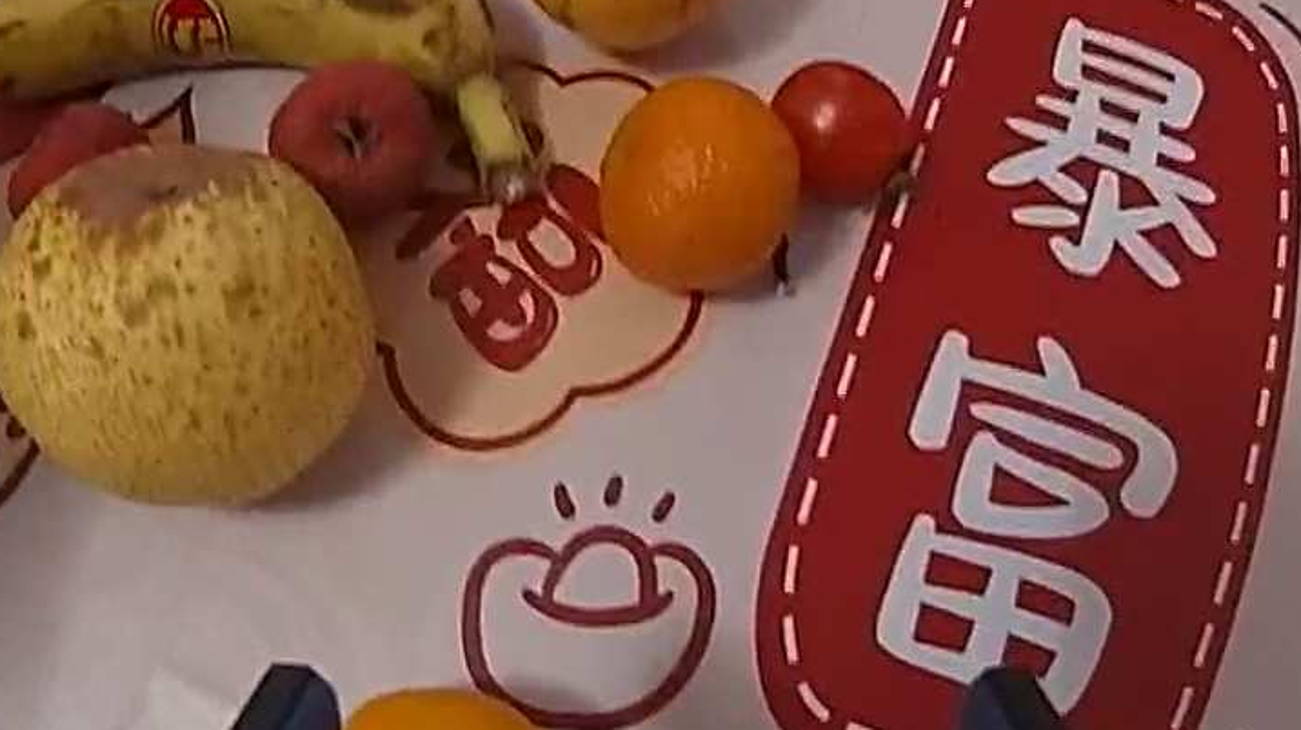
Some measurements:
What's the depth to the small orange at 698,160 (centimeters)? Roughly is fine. 19 centimeters
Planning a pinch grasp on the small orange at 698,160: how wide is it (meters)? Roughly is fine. 0.04 meters
